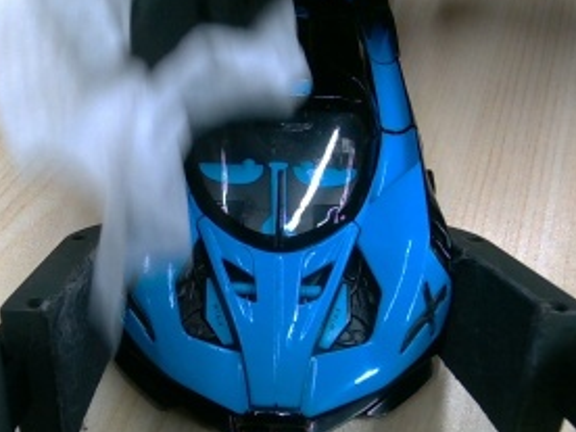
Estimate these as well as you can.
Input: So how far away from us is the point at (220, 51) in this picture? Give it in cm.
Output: About 8.7 centimeters
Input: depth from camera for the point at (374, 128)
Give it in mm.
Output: About 94 millimeters
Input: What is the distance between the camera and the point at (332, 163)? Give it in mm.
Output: About 90 millimeters
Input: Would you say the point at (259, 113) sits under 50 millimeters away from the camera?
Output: No
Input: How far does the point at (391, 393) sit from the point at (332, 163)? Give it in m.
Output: About 0.043 meters
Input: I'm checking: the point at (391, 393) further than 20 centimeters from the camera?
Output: No
